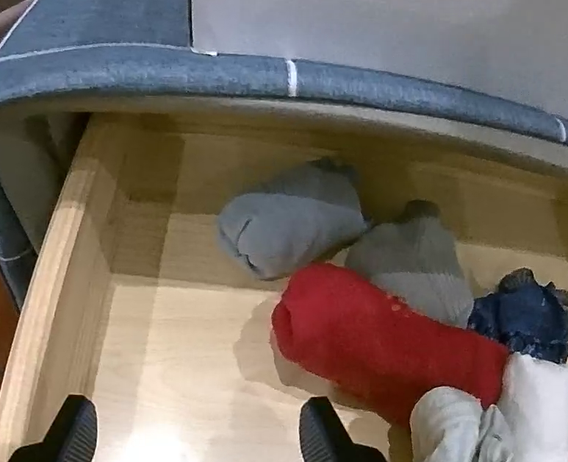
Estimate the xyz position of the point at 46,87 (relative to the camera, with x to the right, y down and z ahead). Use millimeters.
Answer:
(-85, -56, 146)

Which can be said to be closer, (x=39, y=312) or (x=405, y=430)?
(x=39, y=312)

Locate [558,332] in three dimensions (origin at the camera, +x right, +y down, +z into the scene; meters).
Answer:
(0.179, 0.057, 0.247)

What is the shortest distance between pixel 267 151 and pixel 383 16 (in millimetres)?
189

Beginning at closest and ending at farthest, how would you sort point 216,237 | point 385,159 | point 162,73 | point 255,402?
point 162,73
point 255,402
point 216,237
point 385,159

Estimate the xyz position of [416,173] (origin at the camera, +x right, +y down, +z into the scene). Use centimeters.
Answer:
(10.6, -4.7, 35.1)

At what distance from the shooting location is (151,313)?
252 millimetres

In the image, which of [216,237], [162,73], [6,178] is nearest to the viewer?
[162,73]

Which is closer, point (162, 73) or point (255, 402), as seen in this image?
point (162, 73)

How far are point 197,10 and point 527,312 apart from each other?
0.808 ft

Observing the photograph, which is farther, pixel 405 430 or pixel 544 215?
pixel 544 215

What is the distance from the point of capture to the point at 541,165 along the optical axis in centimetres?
17.9

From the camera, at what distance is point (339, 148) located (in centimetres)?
35.2

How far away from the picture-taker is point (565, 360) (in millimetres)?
242

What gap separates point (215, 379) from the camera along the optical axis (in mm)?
237

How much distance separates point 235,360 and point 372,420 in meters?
0.086

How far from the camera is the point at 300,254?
26.2 cm

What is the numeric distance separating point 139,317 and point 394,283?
0.147 metres

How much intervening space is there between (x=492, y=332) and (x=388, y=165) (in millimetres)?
154

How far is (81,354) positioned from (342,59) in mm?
184

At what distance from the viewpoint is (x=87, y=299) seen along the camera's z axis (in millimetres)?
215

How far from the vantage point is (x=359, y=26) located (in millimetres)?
162

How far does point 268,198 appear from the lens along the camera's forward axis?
25.8cm
